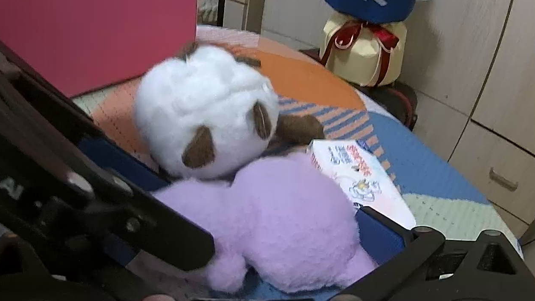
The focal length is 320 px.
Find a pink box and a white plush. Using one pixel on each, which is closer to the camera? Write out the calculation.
Pink box: at (92, 20), depth ≈ 22.2 cm
White plush: at (210, 89), depth ≈ 15.2 cm
Compare the depths: 15.2 < 22.2
Closer to the camera: white plush
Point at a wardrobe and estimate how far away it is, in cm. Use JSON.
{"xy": [497, 60], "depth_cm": 57.9}
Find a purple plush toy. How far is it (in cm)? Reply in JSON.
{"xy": [284, 220], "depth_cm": 13.0}
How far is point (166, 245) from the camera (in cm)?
10.0
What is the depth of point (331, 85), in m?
0.35
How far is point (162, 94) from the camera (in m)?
0.15
